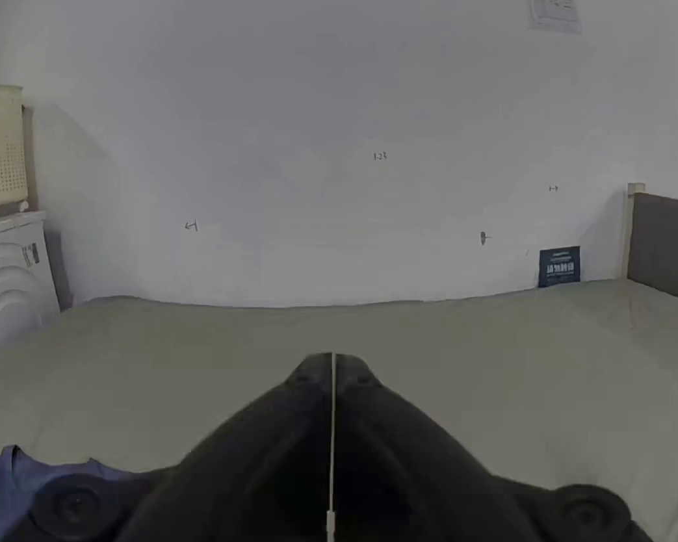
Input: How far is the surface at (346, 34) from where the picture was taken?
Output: 97.4 cm.
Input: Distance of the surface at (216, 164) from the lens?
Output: 111.1 cm.
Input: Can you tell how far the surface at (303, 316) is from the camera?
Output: 110.5 cm.
